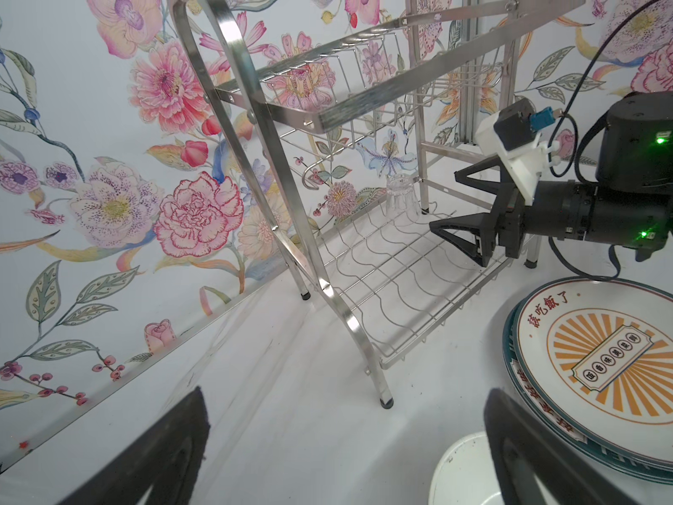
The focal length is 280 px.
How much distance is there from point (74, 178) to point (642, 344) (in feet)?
2.392

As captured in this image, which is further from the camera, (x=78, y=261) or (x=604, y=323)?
(x=78, y=261)

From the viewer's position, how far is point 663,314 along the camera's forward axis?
0.311 metres

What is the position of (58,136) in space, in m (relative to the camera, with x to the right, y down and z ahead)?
(-0.358, -0.140, 0.375)

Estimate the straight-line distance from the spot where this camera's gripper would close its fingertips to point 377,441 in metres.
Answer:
0.288

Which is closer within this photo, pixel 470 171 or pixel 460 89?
pixel 470 171

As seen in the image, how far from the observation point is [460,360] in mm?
372

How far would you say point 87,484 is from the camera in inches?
2.53

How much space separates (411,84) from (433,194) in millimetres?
513

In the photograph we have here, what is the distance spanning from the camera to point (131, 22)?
374mm

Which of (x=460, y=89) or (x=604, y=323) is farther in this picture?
(x=460, y=89)

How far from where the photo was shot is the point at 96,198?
422 millimetres

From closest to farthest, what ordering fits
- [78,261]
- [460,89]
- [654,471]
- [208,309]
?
1. [654,471]
2. [78,261]
3. [208,309]
4. [460,89]

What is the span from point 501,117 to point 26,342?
2.226ft

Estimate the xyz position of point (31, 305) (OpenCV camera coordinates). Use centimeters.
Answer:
(-43.4, 7.0, 42.2)

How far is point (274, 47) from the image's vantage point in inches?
19.12

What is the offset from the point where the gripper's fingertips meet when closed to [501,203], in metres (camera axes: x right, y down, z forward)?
(0.177, -0.099, 0.205)

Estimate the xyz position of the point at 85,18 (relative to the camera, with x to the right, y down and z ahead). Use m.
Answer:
(-0.306, -0.268, 0.350)

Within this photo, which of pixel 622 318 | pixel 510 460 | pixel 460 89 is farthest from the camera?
pixel 460 89

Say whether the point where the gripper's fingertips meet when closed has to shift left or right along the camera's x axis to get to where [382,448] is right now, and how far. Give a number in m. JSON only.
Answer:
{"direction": "right", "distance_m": 0.050}

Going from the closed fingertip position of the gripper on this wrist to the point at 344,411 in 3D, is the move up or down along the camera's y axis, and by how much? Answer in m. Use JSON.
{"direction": "down", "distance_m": 0.140}

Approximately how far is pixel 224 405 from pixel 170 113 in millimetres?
412

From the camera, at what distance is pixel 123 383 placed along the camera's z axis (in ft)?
1.737

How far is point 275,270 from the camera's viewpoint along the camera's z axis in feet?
2.081

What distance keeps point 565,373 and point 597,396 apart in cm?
3.1

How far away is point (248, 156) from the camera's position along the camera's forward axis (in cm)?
53.0

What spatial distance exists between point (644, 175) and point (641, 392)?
8.13 inches
